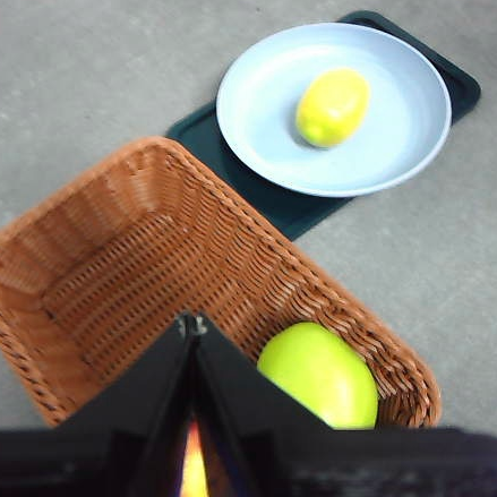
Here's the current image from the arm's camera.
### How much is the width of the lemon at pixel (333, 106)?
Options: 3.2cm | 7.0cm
7.0cm

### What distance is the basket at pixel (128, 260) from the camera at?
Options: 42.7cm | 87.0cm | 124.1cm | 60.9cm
42.7cm

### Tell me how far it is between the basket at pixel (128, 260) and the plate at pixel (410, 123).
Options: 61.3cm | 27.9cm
27.9cm

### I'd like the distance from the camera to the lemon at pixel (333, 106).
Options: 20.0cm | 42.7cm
42.7cm

